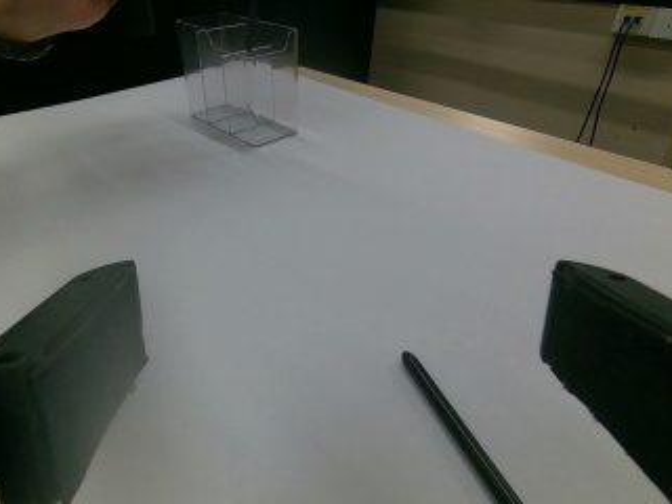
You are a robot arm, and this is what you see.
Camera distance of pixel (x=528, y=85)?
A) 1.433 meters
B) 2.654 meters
A
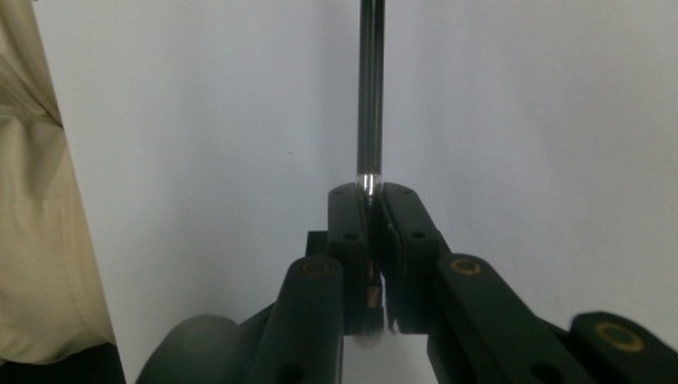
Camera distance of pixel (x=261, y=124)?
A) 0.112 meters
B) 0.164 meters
B
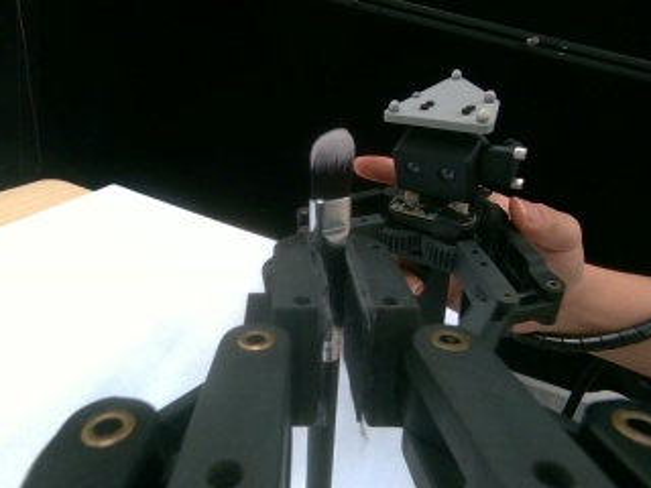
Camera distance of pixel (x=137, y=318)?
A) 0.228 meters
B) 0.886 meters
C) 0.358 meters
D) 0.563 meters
C
